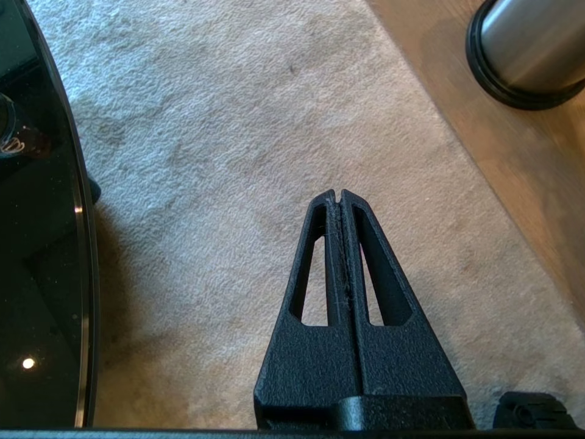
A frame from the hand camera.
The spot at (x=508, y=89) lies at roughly 0.676 m from the camera.
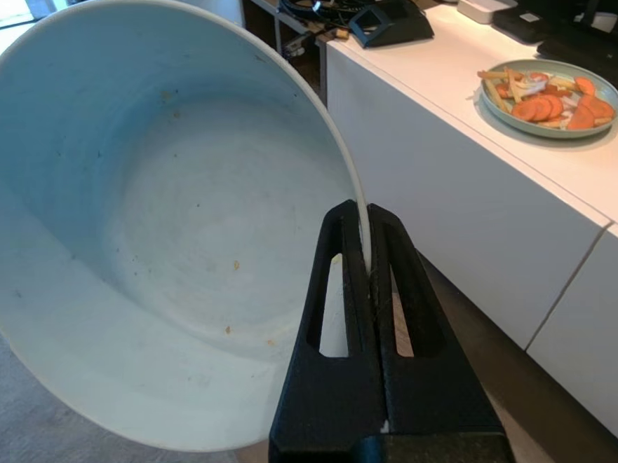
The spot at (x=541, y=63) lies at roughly 0.722 m from the camera.
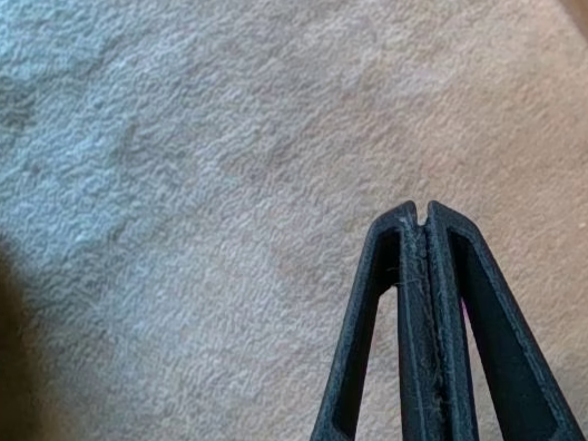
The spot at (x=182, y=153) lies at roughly 0.705 m from the camera.
